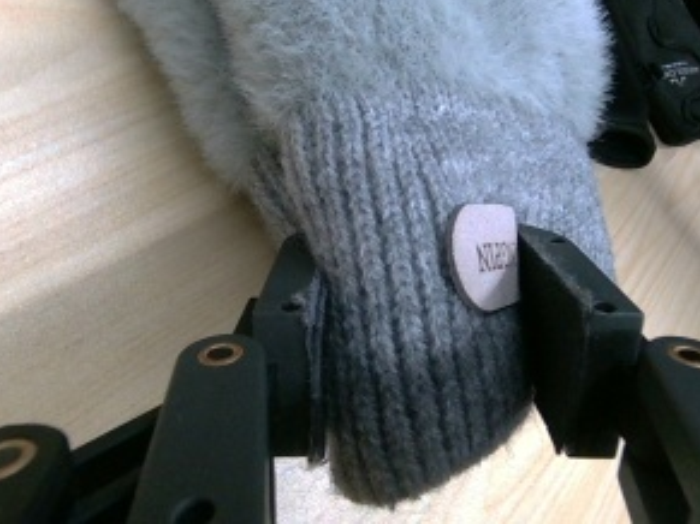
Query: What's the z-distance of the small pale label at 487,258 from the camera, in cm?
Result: 9.0 cm
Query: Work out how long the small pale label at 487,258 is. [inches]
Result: 0.7 in
